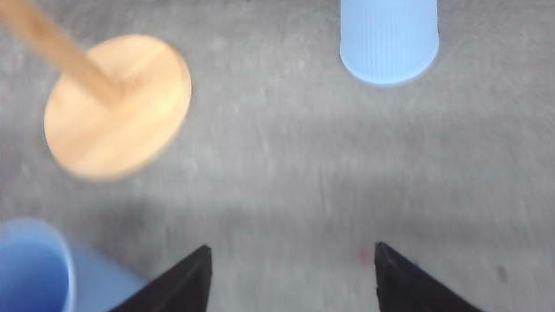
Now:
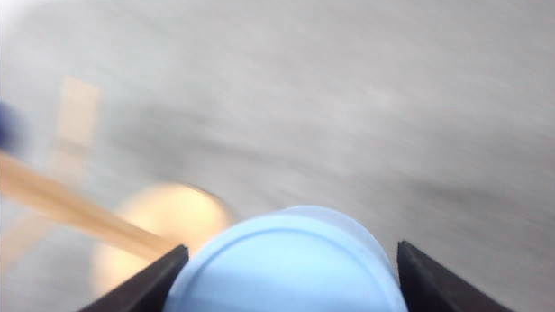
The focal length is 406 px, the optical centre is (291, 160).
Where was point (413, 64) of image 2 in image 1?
out of view
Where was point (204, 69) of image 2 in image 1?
out of view
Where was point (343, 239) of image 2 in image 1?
moved
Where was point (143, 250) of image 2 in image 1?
[97, 79]
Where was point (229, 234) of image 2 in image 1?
moved
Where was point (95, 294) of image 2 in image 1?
[40, 159]
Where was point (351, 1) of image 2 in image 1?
out of view
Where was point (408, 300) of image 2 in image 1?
on the gripper
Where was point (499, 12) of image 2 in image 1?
out of view
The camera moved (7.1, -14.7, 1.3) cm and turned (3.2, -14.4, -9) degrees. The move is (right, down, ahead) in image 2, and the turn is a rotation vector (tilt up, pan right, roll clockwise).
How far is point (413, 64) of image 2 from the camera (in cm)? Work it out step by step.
In image 1: out of view, so can't triangulate
Depth by eye ≈ 42.2 cm
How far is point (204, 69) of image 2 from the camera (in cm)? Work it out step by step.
In image 1: out of view, so can't triangulate
Depth by eye ≈ 54.5 cm
